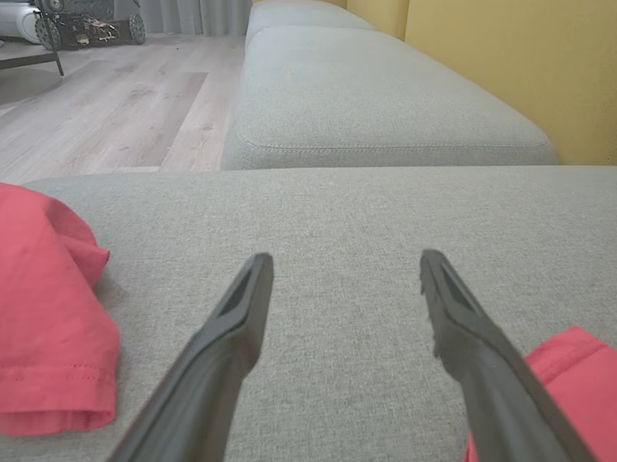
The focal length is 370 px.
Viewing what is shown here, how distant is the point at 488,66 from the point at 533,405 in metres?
0.984

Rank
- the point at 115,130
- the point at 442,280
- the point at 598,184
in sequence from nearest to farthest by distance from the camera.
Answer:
the point at 442,280 < the point at 598,184 < the point at 115,130

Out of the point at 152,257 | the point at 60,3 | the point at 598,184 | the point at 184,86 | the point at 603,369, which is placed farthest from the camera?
the point at 60,3

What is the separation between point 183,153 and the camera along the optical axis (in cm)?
129.7

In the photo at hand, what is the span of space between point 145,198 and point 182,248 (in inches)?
3.68

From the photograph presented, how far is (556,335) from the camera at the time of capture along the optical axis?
18.7cm

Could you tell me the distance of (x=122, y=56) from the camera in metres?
2.515

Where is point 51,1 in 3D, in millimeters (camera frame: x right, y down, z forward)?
(-1685, -1514, 2531)

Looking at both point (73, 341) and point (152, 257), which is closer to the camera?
point (73, 341)

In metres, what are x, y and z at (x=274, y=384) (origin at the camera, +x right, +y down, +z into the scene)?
(-0.017, 0.076, 0.186)

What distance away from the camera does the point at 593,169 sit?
0.406m

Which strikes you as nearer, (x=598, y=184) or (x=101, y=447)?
(x=101, y=447)

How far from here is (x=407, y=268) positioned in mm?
250

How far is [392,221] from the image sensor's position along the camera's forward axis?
0.984 feet

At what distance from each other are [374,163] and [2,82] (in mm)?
2233

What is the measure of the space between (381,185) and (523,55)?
24.18 inches

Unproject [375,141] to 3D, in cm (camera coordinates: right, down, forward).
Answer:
(10.1, -13.4, 55.5)

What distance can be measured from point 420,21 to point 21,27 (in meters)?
2.840

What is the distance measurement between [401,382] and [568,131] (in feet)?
2.133

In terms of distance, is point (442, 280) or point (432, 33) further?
point (432, 33)

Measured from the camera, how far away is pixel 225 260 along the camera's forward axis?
0.860 ft

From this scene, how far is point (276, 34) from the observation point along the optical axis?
120.6 centimetres

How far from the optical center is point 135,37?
2.822 metres
